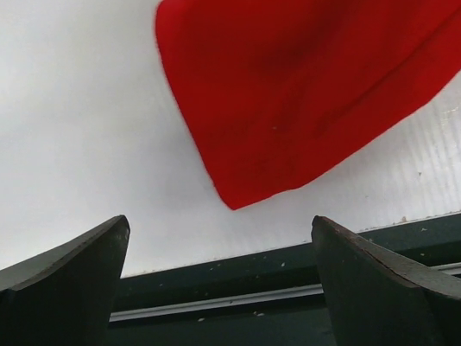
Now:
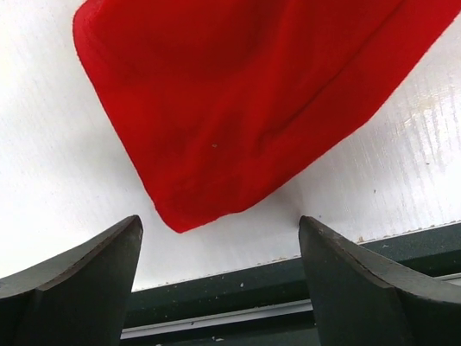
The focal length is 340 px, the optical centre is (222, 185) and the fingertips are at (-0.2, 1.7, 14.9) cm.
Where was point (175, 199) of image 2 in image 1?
[232, 177]
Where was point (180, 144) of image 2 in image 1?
[243, 126]
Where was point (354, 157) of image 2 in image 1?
[403, 142]
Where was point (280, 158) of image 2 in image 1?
[336, 139]
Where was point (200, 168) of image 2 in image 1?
[260, 148]
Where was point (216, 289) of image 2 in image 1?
[257, 268]
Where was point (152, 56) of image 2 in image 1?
[227, 45]
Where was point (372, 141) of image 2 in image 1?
[421, 127]
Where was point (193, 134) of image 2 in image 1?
[256, 117]
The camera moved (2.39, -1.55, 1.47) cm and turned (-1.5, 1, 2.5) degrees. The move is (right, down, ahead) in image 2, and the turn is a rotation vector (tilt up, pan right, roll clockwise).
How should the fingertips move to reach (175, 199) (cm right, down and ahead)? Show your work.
Match in image 1: (232, 177)
Lens distortion: small
With the camera's turn undone = (232, 177) rotated by (1.5, -1, -2.5) degrees = (226, 168)
Disparity in x = 226 - 175 = 51 px
Pixels from centre = 226 - 222 = 4 px
Depth = (focal length × move right - pixels from centre × move ahead) / disparity = (340 × 2.39 - 4 × 1.47) / 51 = (812.6 - 5.88) / 51 = 806.72 / 51 = 15.8 cm
Right of the camera = (x - centre x) × depth / focal length = (175 - 222) × 15.8 / 340 = -2.2 cm
Down from the camera = (y - centre y) × depth / focal length = (199 - 185) × 15.8 / 340 = 0.7 cm
From the fingertips = (right, down, depth) - fingertips = (-2.2, 0.7, 15.8) - (-0.2, 1.7, 14.9) = (-2.0, -1.0, 0.9) cm
Would closing now pinch that exact spot? maybe
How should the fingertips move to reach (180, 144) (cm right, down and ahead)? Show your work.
Match in image 1: (243, 126)
Lens distortion: small
With the camera's turn undone = (243, 126) rotated by (1.5, -1, -2.5) degrees = (234, 116)
Disparity in x = 234 - 180 = 54 px
Pixels from centre = 234 - 222 = 12 px
Depth = (focal length × move right - pixels from centre × move ahead) / disparity = (340 × 2.39 - 12 × 1.47) / 54 = (812.6 - 17.64) / 54 = 794.96 / 54 = 14.7 cm
Right of the camera = (x - centre x) × depth / focal length = (180 - 222) × 14.7 / 340 = -1.8 cm
Down from the camera = (y - centre y) × depth / focal length = (144 - 185) × 14.7 / 340 = -1.8 cm
From the fingertips = (right, down, depth) - fingertips = (-1.8, -1.8, 14.7) - (-0.2, 1.7, 14.9) = (-1.6, -3.5, -0.2) cm
Would closing now pinch that exact spot? no
